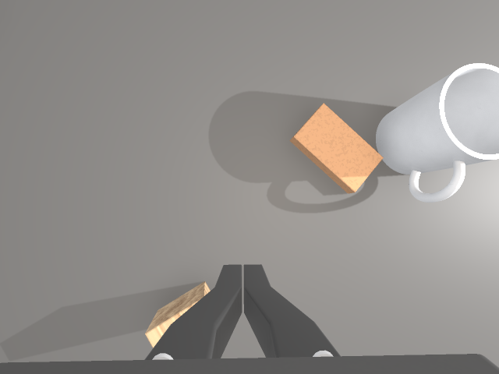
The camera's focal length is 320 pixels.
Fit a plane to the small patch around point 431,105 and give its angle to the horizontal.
90 degrees
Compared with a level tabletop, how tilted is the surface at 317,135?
0 degrees
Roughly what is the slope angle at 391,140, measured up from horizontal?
88 degrees
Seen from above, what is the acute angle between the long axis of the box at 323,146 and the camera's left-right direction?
41 degrees
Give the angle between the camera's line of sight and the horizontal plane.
81 degrees
